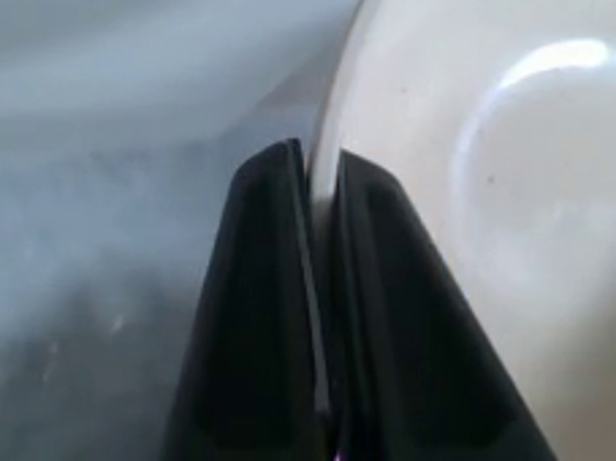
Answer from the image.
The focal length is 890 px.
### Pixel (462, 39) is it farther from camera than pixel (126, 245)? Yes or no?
No.

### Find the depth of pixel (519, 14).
17.0 centimetres.

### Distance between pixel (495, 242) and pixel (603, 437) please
4.4 centimetres.

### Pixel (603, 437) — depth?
17.8 centimetres.

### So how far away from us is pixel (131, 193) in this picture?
81.4 centimetres.

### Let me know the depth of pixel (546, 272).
18.3 centimetres.

